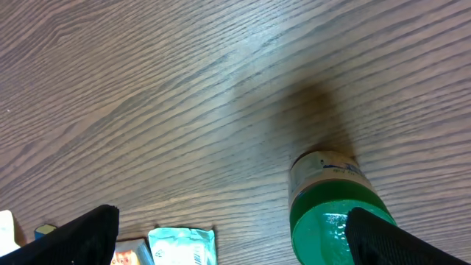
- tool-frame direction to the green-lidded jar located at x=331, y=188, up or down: down
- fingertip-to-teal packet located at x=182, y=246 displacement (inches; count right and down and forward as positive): -2.3, 6.1, 4.6
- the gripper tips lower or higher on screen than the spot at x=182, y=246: higher
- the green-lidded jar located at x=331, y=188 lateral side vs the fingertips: right
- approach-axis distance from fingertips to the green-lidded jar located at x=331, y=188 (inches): 1.8
